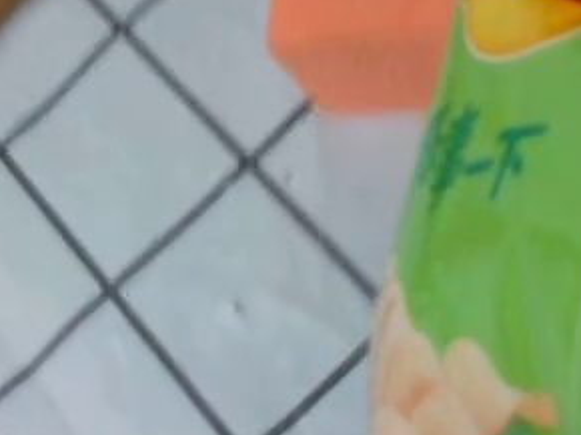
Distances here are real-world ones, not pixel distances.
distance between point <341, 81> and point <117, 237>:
0.06 m
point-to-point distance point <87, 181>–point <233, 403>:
0.06 m
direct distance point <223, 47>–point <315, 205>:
0.04 m
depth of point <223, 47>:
0.26 m
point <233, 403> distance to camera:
0.24 m
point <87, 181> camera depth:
0.26 m
